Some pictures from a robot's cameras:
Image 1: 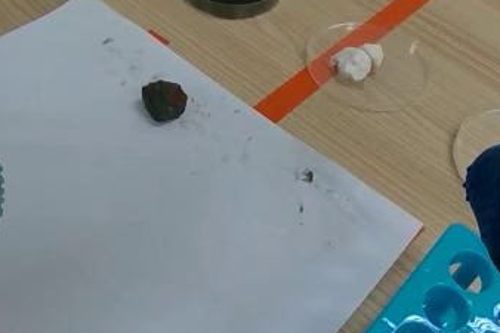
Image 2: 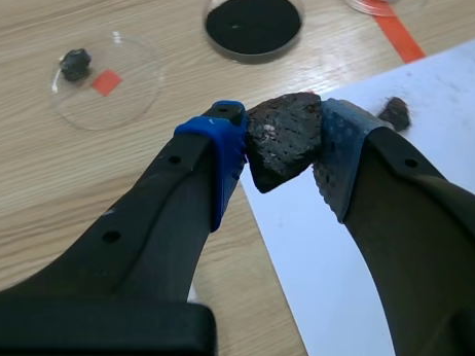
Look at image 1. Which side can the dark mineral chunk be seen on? left
